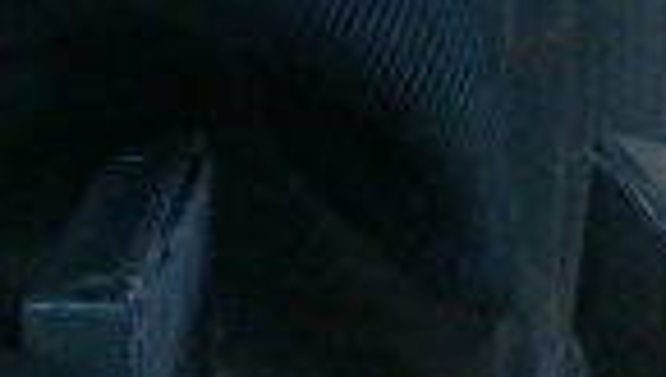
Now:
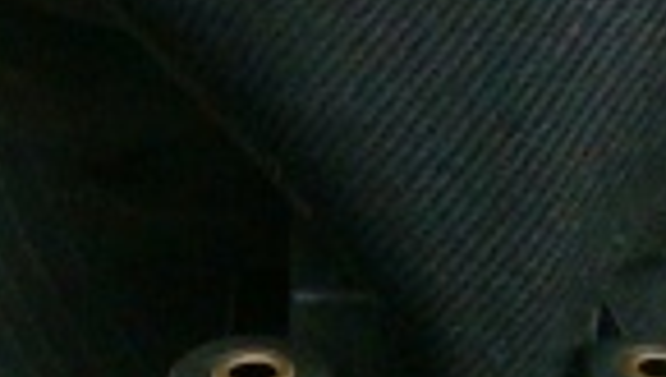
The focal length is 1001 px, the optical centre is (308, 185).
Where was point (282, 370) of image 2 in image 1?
on the gripper
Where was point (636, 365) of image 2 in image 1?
on the gripper
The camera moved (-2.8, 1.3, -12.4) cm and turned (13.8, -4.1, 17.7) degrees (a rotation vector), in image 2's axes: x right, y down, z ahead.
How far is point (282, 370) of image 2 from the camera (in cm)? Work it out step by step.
Match in image 1: it moves with the camera, so can't triangulate
Depth by eye ≈ 8.0 cm
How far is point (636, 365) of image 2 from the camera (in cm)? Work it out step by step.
Match in image 1: it moves with the camera, so can't triangulate
Depth by eye ≈ 8.0 cm
